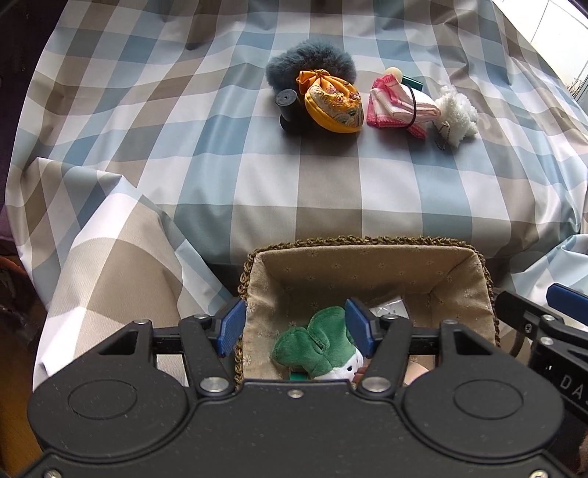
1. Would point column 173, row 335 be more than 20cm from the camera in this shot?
no
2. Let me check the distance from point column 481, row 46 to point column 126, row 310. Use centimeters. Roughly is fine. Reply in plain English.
The straight-line distance between point column 481, row 46 and point column 126, row 310 is 70cm.
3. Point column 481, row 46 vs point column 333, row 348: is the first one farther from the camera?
yes
